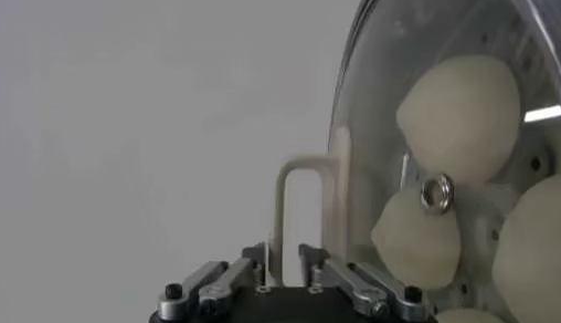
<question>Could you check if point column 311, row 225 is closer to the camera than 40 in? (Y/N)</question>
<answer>Y</answer>
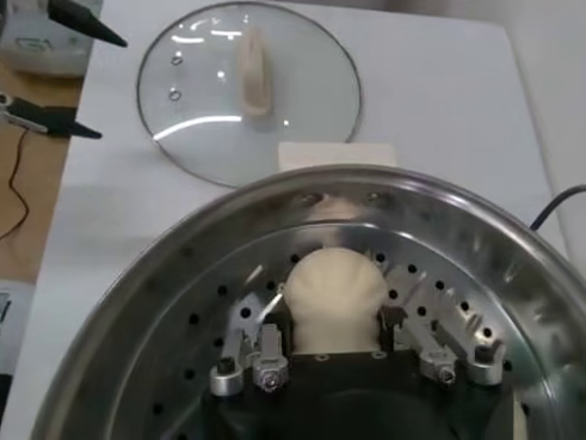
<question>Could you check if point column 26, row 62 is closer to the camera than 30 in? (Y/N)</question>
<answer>N</answer>
